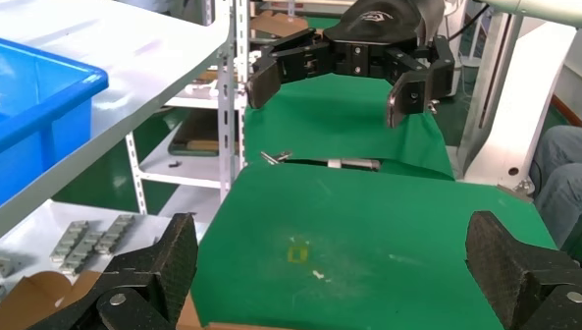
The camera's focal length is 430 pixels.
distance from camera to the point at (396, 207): 79 cm
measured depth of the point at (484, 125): 185 cm
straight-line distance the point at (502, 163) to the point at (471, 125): 22 cm
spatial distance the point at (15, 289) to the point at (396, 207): 60 cm
